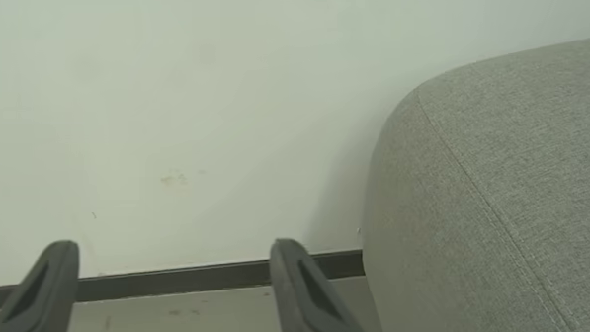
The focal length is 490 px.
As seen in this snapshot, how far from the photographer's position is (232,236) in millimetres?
679

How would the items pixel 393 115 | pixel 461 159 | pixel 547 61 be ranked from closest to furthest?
1. pixel 461 159
2. pixel 547 61
3. pixel 393 115

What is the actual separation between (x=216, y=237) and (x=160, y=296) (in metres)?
0.14

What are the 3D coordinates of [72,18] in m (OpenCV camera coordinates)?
(-0.239, -0.162, 0.513)

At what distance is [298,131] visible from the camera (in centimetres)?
60.4

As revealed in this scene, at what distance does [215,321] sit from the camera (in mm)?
667

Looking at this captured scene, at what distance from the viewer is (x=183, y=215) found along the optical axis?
652mm

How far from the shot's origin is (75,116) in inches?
22.32

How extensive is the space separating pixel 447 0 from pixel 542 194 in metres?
0.28

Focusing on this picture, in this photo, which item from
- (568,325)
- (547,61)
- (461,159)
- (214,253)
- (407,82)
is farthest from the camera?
(214,253)

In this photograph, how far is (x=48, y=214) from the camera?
0.63 meters

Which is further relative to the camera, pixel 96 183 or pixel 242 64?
pixel 96 183

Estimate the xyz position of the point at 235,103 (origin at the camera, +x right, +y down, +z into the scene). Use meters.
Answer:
(-0.071, -0.072, 0.579)

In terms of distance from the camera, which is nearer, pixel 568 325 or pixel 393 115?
pixel 568 325

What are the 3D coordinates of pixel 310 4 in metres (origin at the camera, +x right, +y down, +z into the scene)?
(0.012, -0.161, 0.533)

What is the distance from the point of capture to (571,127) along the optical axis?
36.7cm

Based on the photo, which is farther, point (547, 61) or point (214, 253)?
point (214, 253)

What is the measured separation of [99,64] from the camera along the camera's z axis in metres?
0.54

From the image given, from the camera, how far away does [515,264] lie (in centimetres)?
30.2

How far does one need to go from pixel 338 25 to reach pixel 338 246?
0.983 feet

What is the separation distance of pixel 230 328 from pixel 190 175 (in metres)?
0.23

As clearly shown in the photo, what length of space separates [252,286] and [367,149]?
263mm

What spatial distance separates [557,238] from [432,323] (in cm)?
10.5
